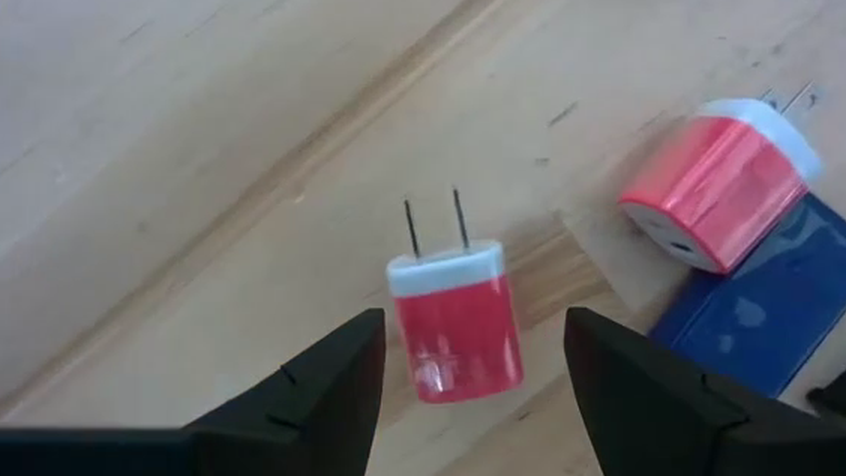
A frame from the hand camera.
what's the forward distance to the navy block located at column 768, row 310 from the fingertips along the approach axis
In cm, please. 1.3
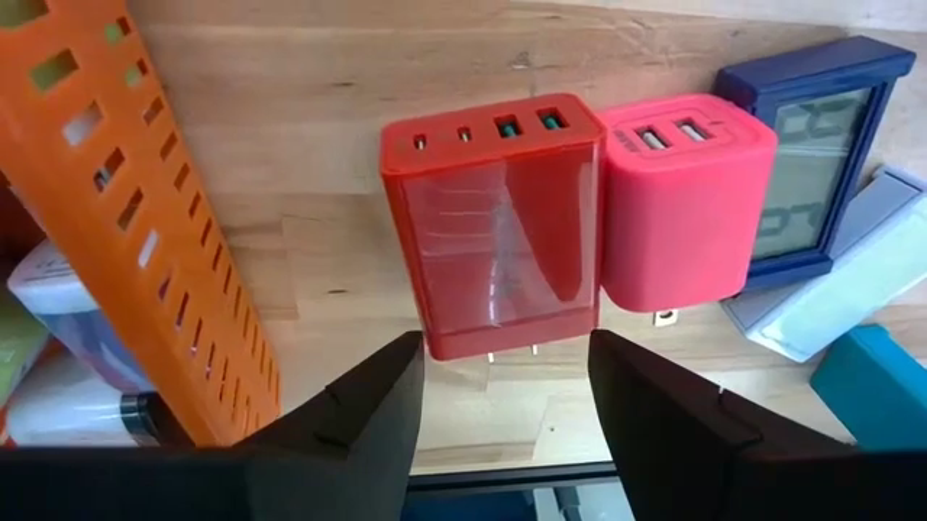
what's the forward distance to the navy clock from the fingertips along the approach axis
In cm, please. 1.6
